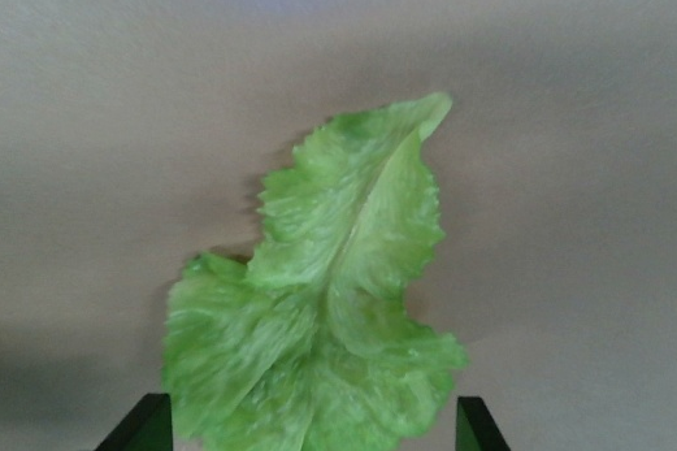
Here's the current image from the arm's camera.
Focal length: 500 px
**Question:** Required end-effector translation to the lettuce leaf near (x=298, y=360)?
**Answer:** 1.0 cm left; 0.3 cm up; 3.3 cm forward

